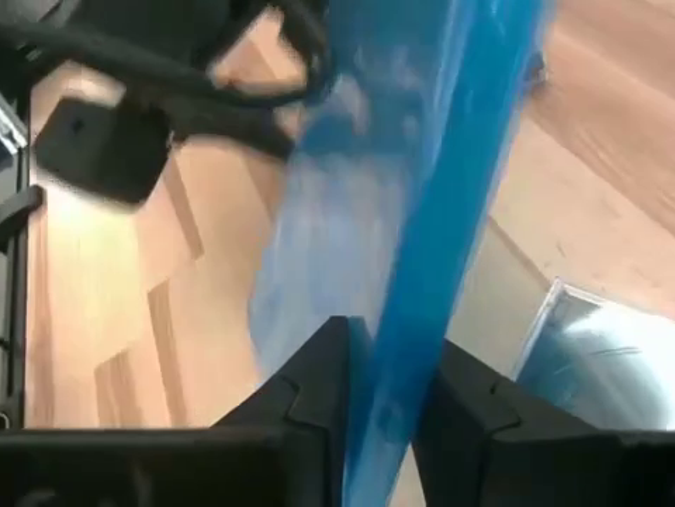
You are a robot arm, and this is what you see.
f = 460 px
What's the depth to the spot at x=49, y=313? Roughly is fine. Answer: 30 centimetres.
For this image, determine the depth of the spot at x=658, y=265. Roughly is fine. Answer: 16 centimetres.
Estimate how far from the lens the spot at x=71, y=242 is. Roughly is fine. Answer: 32 centimetres.
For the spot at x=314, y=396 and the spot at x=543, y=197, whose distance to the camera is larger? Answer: The spot at x=543, y=197.
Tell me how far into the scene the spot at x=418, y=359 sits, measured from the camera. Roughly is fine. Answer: 8 centimetres.
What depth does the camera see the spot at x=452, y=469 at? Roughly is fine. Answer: 7 centimetres.
